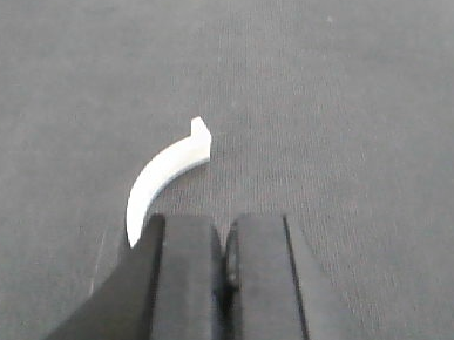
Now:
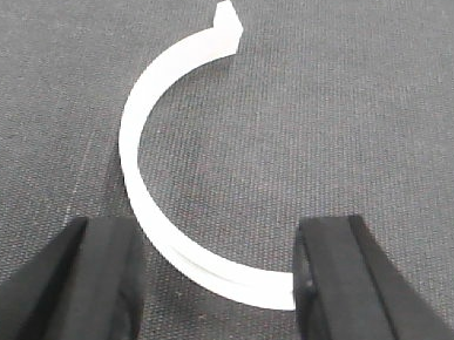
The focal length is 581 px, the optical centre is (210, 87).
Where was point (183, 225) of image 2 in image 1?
hidden
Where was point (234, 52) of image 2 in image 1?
[208, 155]
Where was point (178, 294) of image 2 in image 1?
hidden
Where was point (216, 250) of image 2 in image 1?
hidden
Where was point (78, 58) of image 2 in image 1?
[90, 175]
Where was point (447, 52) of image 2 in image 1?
[368, 138]
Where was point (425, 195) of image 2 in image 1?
[359, 241]
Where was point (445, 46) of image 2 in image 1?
[366, 134]
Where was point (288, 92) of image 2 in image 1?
[250, 180]
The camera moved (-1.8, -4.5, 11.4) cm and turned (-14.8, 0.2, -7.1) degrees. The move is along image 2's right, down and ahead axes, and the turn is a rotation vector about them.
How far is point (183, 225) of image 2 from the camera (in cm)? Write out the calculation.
In image 1: hidden, so can't triangulate
Depth ≈ 28.7 cm
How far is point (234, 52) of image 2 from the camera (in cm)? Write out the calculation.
In image 1: (208, 155)
Lens distortion: small
With the camera's turn undone = (208, 155) rotated by (14.8, -0.2, 7.1) degrees = (207, 4)
Shift in y = 4 - 52 = -48 px
Pixels from centre = 4 - 87 = -83 px
Depth = (focal length * move down - pixels from centre * move ahead) / shift = (581 * (-4.5) - (-83) * 11.4) / (-48) = (-2614.5 - (-946.2)) / (-48) = -1668.3 / (-48) = 34.8 cm
